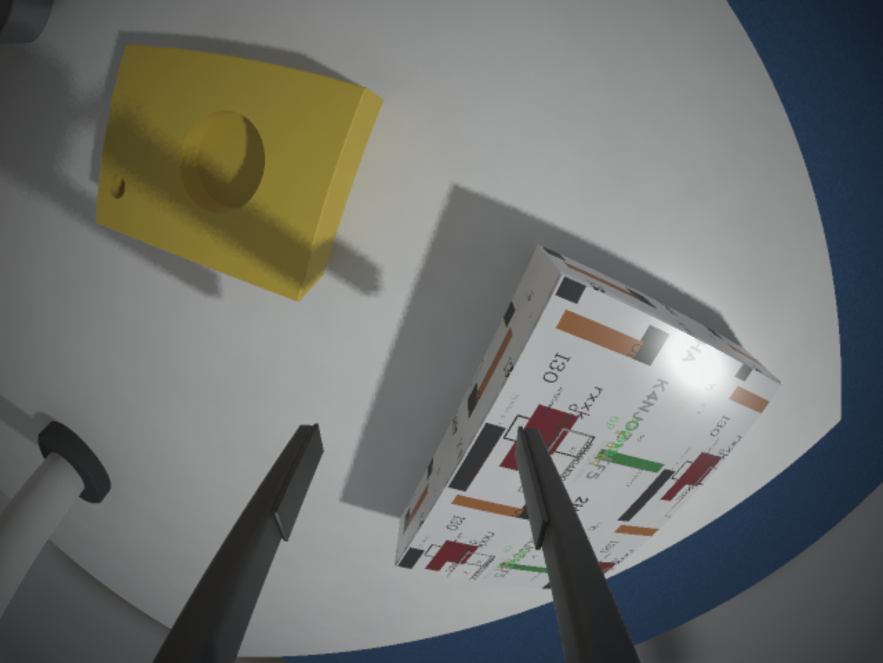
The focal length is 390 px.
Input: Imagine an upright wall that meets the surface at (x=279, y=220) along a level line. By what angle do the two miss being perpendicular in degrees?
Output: 0
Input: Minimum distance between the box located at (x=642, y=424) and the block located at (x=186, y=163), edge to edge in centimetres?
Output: 8.0
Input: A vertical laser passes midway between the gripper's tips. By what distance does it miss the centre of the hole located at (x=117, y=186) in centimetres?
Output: 15.6
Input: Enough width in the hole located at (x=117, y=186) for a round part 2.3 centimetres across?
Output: nope
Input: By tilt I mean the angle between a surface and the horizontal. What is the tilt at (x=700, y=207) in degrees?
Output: 0
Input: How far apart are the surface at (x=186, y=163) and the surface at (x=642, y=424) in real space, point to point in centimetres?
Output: 21.4
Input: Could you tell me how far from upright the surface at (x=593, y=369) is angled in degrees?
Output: 90
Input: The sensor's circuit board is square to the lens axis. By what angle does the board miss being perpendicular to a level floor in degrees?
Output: 63
